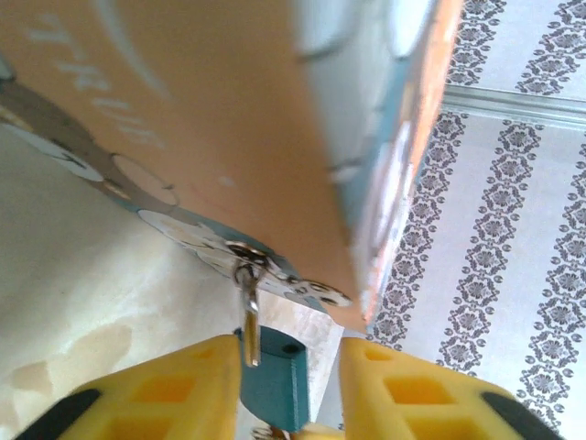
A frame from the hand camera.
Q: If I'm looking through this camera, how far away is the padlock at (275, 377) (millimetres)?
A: about 99 millimetres
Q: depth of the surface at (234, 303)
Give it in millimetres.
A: about 195 millimetres
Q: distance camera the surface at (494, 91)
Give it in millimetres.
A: about 681 millimetres
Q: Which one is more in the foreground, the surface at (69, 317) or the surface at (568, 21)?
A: the surface at (69, 317)
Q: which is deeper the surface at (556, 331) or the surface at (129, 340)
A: the surface at (556, 331)
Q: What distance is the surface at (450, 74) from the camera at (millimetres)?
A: about 682 millimetres
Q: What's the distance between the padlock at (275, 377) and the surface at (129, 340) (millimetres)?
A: about 58 millimetres
